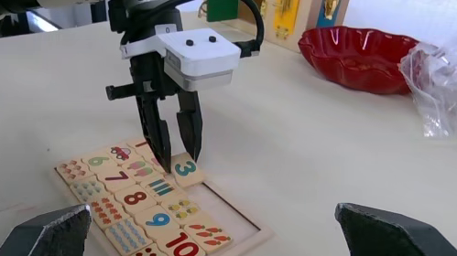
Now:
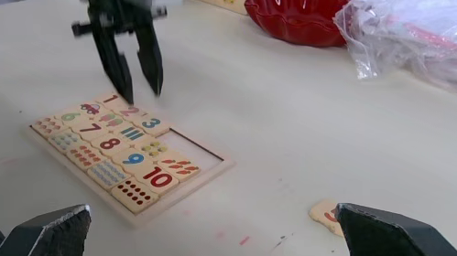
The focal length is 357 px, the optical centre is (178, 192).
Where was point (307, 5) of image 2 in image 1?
[367, 45]
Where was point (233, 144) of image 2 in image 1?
[273, 209]
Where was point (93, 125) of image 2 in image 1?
[121, 173]
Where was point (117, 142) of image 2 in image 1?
[143, 196]
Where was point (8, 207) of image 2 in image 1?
out of view
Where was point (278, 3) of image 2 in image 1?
[336, 42]
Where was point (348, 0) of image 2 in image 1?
[415, 43]
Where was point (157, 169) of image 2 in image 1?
[183, 236]
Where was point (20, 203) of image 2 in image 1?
out of view
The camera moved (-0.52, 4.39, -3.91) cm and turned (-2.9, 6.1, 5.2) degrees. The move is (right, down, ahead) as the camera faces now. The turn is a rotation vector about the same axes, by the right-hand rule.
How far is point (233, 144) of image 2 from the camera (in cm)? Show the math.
In image 1: (273, 209)
Lens distortion: small
Without the rotation = (273, 209) rotated by (2.9, -6.1, -5.2) degrees = (234, 184)
Disparity in y = 184 - 144 = 40 px
Pixels from centre = 184 - 192 = -8 px
Depth = (focal length · move down - pixels from centre · move ahead) / disparity = (357 · 4.39 - (-8) · (-3.91)) / 40 = (1567.23 - 31.28) / 40 = 1535.95 / 40 = 38.4 cm
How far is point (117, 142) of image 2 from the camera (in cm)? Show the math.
In image 1: (143, 196)
Lens distortion: small
Without the rotation = (143, 196) rotated by (2.9, -6.1, -5.2) degrees = (104, 183)
Disparity in y = 183 - 142 = 41 px
Pixels from centre = 183 - 192 = -9 px
Depth = (focal length · move down - pixels from centre · move ahead) / disparity = (357 · 4.39 - (-9) · (-3.91)) / 41 = (1567.23 - 35.19) / 41 = 1532.04 / 41 = 37.4 cm
